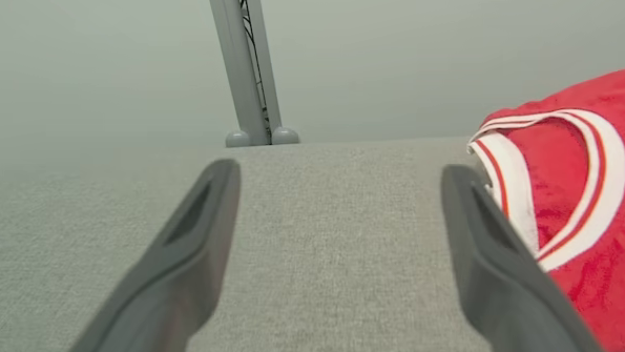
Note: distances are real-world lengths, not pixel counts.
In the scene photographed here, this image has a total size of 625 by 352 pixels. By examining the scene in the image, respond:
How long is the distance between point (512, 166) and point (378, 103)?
1.413 feet

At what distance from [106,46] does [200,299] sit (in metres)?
0.724

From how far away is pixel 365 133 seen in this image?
74.0 cm

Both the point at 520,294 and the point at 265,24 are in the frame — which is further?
the point at 265,24

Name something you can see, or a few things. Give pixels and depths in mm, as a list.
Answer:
- collar (570, 186): 258 mm

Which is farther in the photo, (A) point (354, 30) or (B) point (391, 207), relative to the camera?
(A) point (354, 30)

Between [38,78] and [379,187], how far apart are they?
2.065ft

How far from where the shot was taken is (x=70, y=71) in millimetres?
759

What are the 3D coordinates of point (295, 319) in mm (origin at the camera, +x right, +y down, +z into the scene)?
(-8, 73, 265)

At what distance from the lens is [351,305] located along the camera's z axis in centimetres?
26.7

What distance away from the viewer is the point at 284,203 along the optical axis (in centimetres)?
36.1

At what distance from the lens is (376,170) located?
1.284 ft

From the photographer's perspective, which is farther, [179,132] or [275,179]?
[179,132]

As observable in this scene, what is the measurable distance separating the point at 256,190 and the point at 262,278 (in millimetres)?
103

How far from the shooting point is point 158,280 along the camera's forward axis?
78 mm

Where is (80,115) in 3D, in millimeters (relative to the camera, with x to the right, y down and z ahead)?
(-352, -93, 798)

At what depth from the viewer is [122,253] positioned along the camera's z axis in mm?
333

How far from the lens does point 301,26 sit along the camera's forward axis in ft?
2.201
